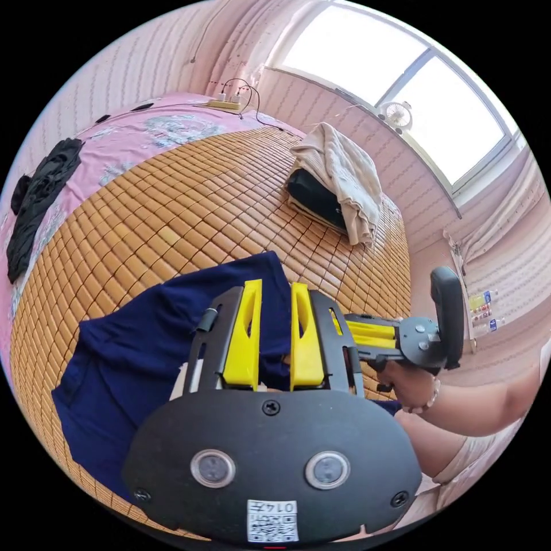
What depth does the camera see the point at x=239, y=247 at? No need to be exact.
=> 25 cm
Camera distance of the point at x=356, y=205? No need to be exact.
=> 29 cm
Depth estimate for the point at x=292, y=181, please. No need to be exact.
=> 30 cm
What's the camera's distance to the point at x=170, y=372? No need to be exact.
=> 15 cm
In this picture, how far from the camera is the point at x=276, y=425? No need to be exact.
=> 4 cm
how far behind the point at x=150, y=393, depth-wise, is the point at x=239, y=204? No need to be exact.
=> 16 cm
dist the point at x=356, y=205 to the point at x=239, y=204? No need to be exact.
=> 23 cm
